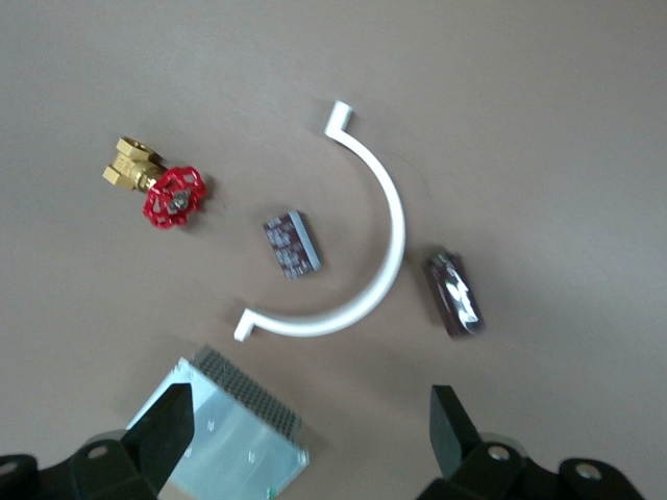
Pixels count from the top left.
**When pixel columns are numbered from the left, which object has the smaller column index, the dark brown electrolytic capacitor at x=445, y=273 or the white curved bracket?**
The white curved bracket

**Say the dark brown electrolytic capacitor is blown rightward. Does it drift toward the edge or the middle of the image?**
The edge

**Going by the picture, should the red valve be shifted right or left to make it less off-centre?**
Right

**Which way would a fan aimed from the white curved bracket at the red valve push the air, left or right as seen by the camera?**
Left

